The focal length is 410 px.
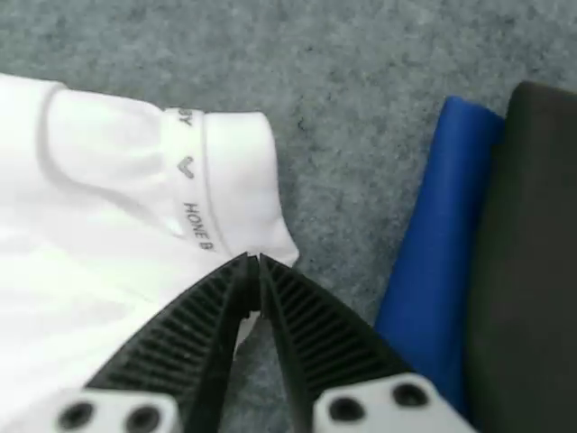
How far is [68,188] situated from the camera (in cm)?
11.7

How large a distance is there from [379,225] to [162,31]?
9.1 cm

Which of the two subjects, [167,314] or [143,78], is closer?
[167,314]

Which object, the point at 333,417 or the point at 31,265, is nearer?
the point at 333,417

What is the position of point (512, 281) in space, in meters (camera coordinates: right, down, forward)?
(0.059, 0.018, 0.106)

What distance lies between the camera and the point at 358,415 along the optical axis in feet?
0.242

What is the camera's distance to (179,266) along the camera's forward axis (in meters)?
0.124

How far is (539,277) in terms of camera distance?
0.105 metres

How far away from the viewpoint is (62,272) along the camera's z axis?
0.397 ft

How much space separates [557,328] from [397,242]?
0.049 metres

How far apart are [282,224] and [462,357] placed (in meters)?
0.063

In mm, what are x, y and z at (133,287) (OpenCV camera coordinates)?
(-44, 23, 123)

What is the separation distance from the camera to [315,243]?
0.133 metres

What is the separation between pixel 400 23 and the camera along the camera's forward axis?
0.132 meters

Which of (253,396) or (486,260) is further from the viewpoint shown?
(253,396)

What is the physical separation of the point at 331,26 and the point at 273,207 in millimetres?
60

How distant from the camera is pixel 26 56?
12.1cm

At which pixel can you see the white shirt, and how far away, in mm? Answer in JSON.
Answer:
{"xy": [108, 208], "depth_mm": 120}
